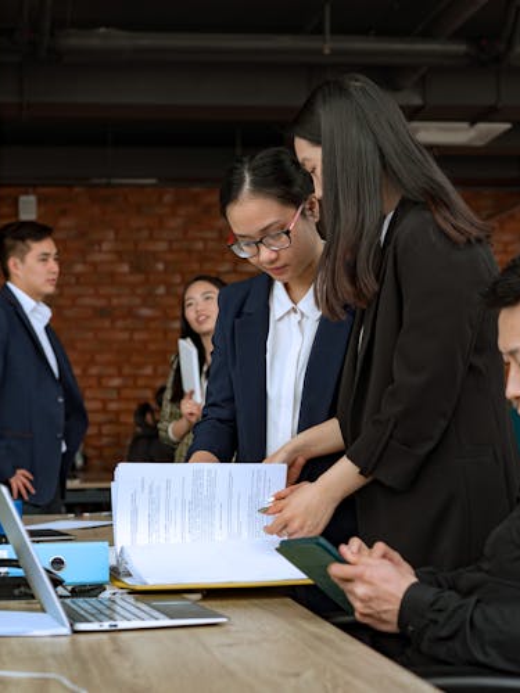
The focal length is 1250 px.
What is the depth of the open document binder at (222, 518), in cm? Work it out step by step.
Edge pixels: (113, 575), (306, 576)
Actual size ≈ 32.5 cm
Size in pixels = √((306 - 113)² + (576 - 575)²) = 193 px
Distance from the camera = focal length · actual size / size in pixels = 1250 · 32.5 / 193 = 210.5 cm
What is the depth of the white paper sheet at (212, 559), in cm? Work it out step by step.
Edge pixels: (121, 580), (299, 570)
Actual size ≈ 28.9 cm
Size in pixels = √((299 - 121)² + (580 - 570)²) = 178 px
Distance from the camera = focal length · actual size / size in pixels = 1250 · 28.9 / 178 = 202.9 cm
